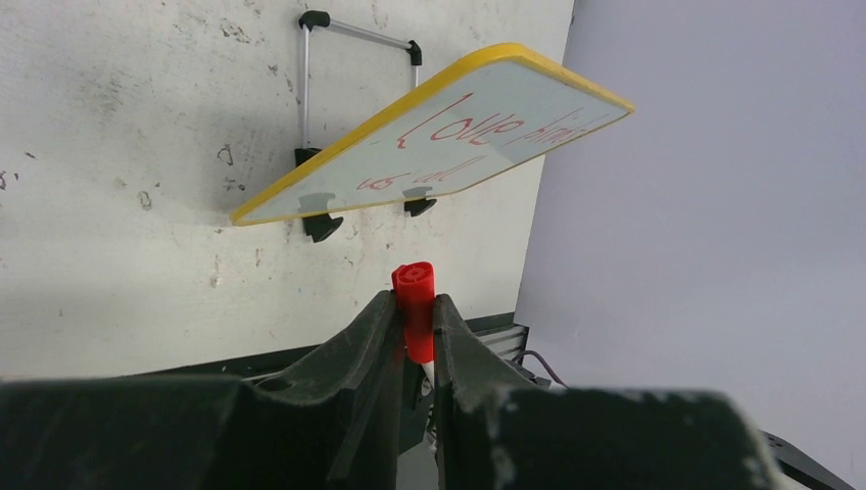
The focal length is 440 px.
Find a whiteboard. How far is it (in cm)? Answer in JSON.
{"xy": [503, 106], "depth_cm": 23.9}
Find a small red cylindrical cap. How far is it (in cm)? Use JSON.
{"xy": [410, 276], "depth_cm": 13.3}
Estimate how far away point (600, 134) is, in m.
0.853
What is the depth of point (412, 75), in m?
0.446
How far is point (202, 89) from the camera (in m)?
0.273
